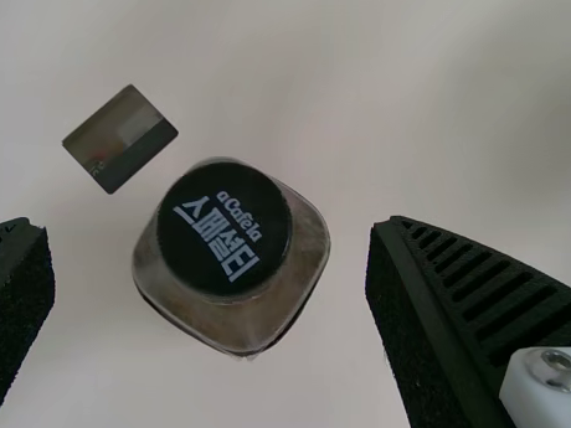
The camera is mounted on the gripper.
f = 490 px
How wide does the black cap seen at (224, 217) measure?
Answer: Roughly 0.037 metres.
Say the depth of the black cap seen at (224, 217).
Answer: Roughly 0.136 metres.
